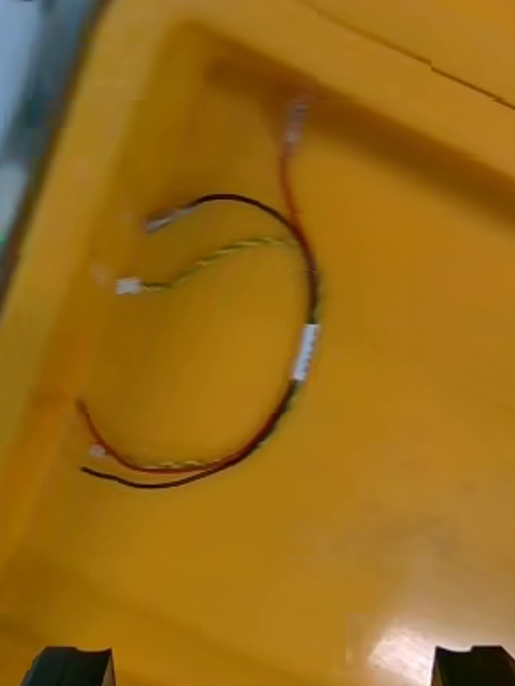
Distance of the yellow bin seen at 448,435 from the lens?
0.281 m
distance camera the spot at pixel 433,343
0.269 m
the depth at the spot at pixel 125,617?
0.322 m
